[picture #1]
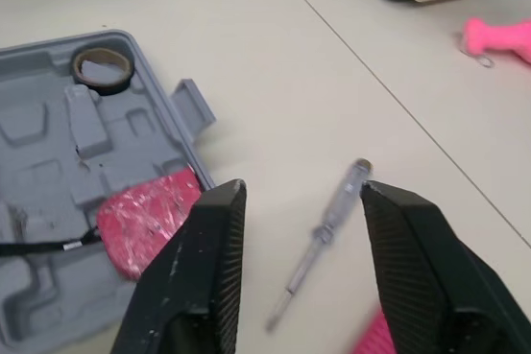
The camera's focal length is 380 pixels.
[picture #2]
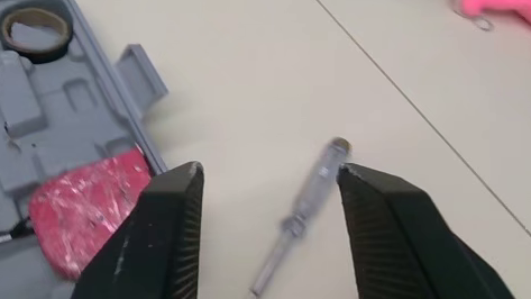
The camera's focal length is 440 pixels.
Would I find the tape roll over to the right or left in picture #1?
Left.
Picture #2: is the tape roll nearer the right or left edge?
Left.
